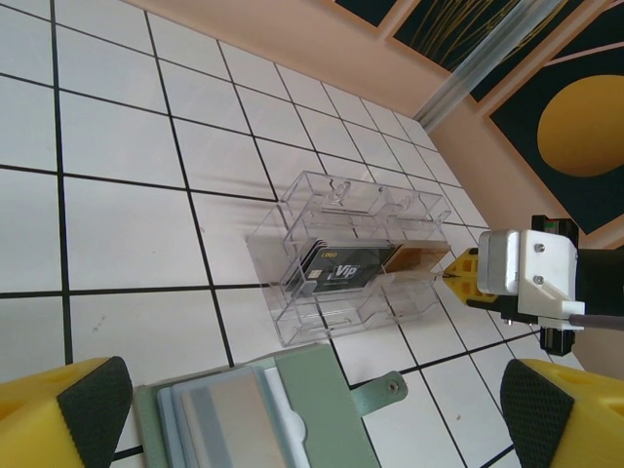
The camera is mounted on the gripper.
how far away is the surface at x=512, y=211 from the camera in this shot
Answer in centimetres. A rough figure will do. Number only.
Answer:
75
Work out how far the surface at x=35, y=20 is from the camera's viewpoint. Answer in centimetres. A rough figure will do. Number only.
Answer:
36
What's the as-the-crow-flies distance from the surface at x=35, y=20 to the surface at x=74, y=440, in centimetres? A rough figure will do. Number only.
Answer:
44
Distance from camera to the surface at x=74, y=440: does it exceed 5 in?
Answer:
no
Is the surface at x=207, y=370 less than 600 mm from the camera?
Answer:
yes
